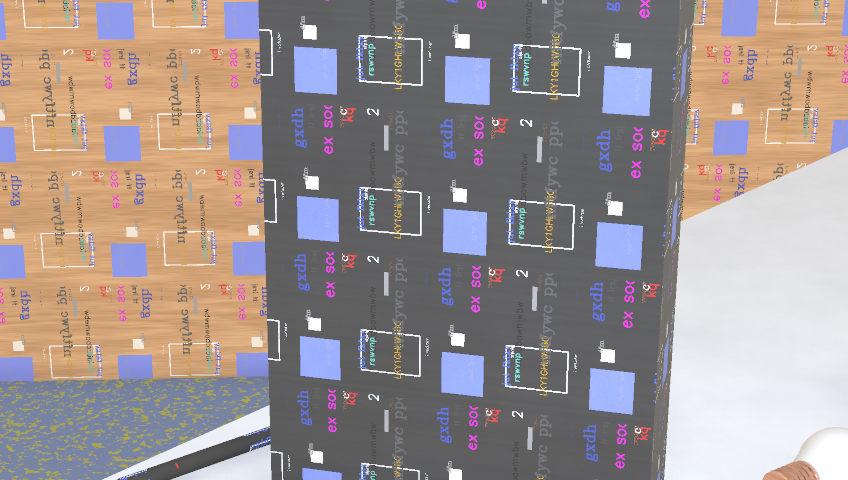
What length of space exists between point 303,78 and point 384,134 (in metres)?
0.037

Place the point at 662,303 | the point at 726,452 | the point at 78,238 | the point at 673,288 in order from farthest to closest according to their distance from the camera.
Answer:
the point at 78,238 → the point at 726,452 → the point at 673,288 → the point at 662,303

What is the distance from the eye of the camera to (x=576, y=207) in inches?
21.92

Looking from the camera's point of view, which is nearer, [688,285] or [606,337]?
[606,337]

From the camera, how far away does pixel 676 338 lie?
0.803 metres

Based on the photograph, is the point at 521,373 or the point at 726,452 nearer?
the point at 521,373

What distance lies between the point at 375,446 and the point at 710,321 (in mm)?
281

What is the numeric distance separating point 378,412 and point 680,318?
0.908 feet

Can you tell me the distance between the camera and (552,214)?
560 mm

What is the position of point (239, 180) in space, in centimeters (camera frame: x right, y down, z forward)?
(-35.1, -11.3, 288.8)

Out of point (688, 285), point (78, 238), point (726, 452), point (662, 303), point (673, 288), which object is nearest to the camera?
point (662, 303)

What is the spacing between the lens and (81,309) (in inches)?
116.17

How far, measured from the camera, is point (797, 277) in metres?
0.894

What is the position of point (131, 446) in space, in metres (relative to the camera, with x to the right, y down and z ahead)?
(-0.524, 0.370, 2.723)

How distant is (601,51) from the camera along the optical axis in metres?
0.536

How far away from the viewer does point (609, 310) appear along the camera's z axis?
0.566m

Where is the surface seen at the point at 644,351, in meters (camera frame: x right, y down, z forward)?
(0.082, 0.042, 0.567)

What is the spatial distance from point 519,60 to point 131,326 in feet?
8.231

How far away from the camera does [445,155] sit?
56.4 centimetres

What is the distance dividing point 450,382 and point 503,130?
0.342 ft

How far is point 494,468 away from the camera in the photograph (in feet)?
1.965

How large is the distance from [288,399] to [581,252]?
13.8 centimetres
